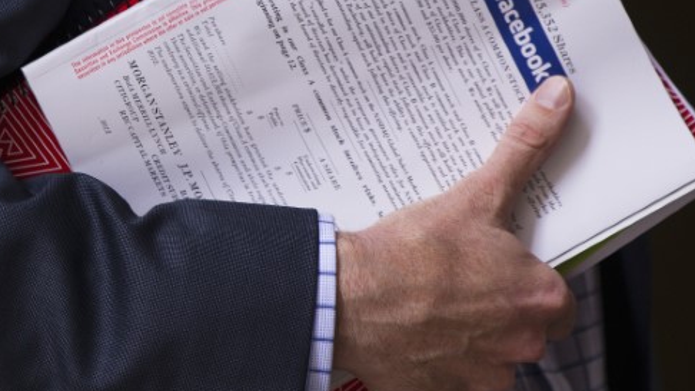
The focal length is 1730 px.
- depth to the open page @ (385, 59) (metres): 0.843
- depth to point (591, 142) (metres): 0.841
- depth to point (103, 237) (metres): 0.824
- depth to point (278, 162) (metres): 0.851
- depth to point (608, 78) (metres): 0.840
